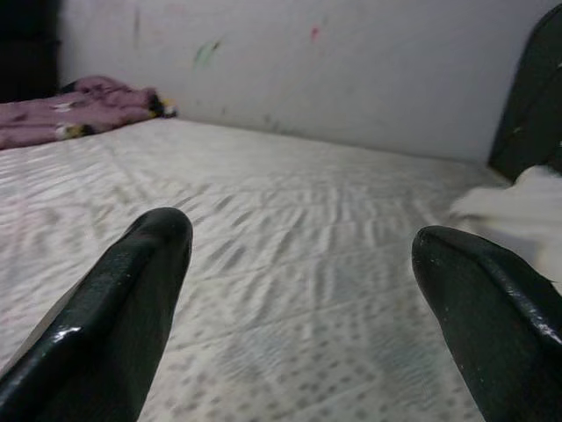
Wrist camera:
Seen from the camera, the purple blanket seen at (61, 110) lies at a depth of 1227 millimeters.
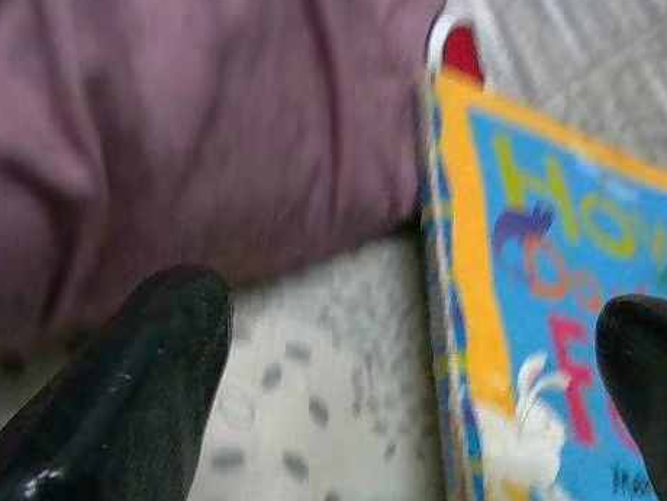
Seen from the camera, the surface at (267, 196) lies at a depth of 147 millimeters.
